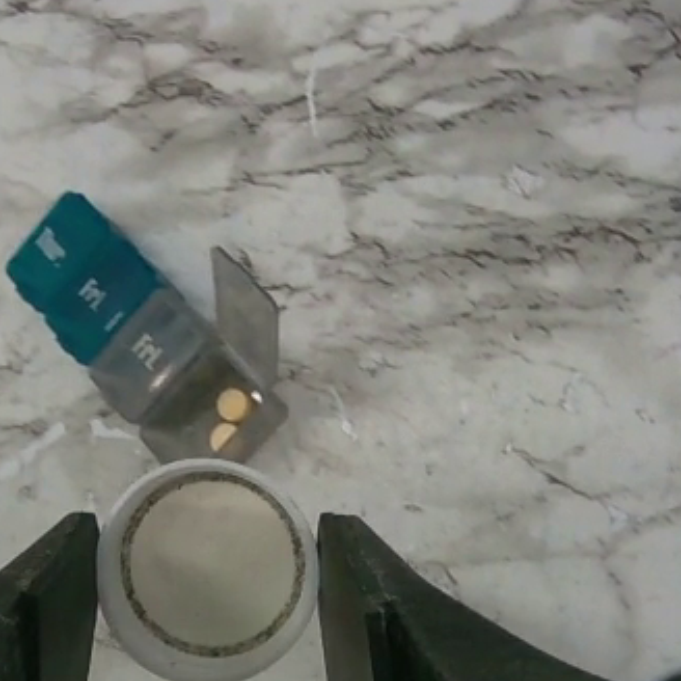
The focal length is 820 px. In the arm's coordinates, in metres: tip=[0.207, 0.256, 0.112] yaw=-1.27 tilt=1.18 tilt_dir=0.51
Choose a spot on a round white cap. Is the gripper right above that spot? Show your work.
Round white cap: pixel (206, 574)
Where the gripper would land: (209, 529)
Offset right in the image ≈ 0.003 m
Offset up in the image ≈ -0.008 m
Image right, in the arm's axes = (cos(yaw), sin(yaw)) = (cos(-1.27), sin(-1.27)) = (0.296, -0.955)
Image up, in the arm's axes = (-sin(yaw), cos(yaw)) = (0.955, 0.296)
Move = offset right · image right + offset up · image up = 0.003 · (0.296, -0.955) + (-0.008) · (0.955, 0.296) = (-0.007, -0.005) m
New position = tip + move = (0.207, 0.256) + (-0.007, -0.005) = (0.200, 0.251) m
Length of the move = √((-0.007)² + (-0.005)²) = 0.009 m
Lined up (within 0.02 m)? 0.009 < 0.02, so yes
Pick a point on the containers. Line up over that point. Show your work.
Containers: pixel (123, 318)
Where the gripper would land: (209, 529)
Offset right in the image ≈ -0.072 m
Offset up in the image ≈ 0.081 m
Image right, in the arm's axes = (cos(yaw), sin(yaw)) = (cos(-1.27), sin(-1.27)) = (0.296, -0.955)
Image up, in the arm's axes = (-sin(yaw), cos(yaw)) = (0.955, 0.296)
Move = offset right · image right + offset up · image up = -0.072 · (0.296, -0.955) + 0.081 · (0.955, 0.296) = (0.056, 0.093) m
New position = tip + move = (0.207, 0.256) + (0.056, 0.093) = (0.263, 0.349) m
Length of the move = √(0.056² + 0.093²) = 0.109 m
Lined up before moving (within 0.02 m)? 0.109 ≥ 0.02, so no
